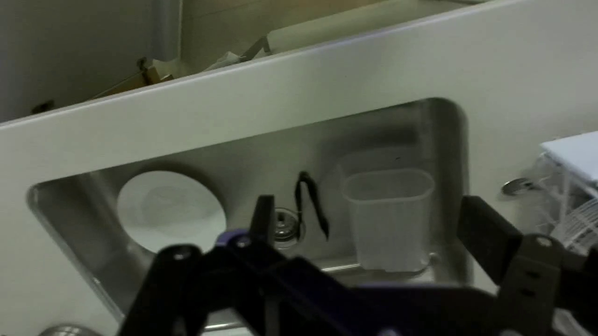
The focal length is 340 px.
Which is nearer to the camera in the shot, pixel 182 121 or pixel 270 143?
pixel 182 121

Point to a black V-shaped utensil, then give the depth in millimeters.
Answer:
[305, 178], 704 millimeters

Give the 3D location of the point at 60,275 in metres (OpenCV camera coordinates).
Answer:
(-0.483, 0.212, 0.687)

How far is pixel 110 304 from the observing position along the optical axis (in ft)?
2.424

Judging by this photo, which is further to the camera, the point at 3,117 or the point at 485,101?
the point at 3,117

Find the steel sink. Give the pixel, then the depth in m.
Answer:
(266, 156), 0.682 m

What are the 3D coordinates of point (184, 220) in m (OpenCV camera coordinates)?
(-0.256, 0.112, 0.751)

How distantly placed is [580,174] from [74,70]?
0.990m

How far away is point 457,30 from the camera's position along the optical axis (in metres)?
0.430

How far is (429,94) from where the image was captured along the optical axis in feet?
1.544

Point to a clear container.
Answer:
(390,233)

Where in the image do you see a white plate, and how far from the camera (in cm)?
[170,210], 74.2 cm

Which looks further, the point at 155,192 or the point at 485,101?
the point at 155,192

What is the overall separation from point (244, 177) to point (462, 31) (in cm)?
46.2

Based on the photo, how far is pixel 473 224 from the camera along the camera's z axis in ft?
0.478

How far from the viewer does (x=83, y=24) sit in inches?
32.52

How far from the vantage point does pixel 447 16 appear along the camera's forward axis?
42.5 cm

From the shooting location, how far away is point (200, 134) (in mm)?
521

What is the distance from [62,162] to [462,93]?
2.023 ft

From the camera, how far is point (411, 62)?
1.480 feet

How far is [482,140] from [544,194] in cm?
14.2

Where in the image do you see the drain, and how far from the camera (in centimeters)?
(282, 227), 76.8 centimeters
